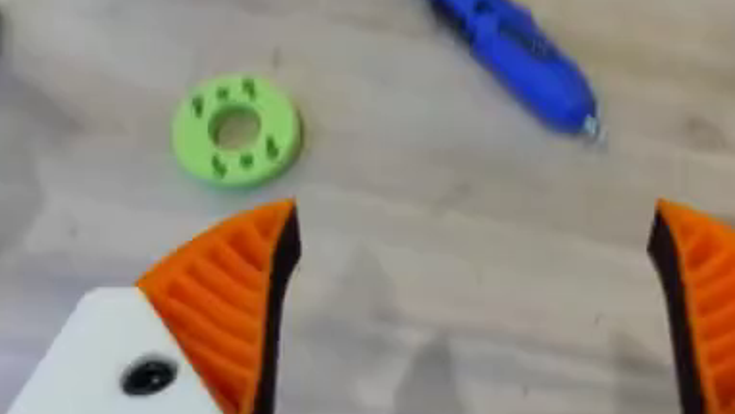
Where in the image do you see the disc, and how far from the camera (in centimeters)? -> (239, 129), 54.4 cm
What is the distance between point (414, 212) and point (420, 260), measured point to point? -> About 3.6 cm.
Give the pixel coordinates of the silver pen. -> I don't see the silver pen anywhere in the frame.
